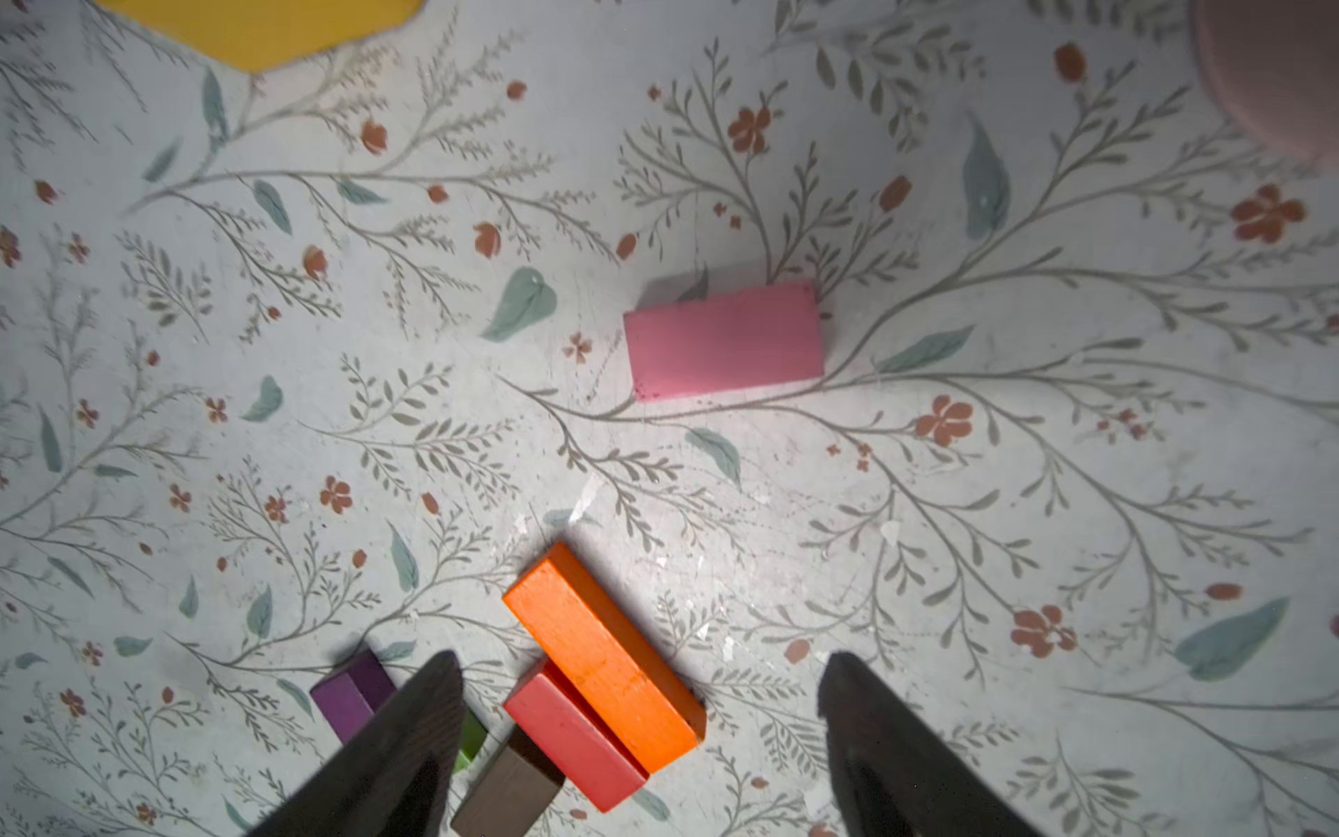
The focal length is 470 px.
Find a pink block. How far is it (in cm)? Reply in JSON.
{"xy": [725, 340], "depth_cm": 14.7}
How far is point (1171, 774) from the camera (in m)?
0.158
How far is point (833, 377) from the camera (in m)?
0.156
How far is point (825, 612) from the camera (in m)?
0.173
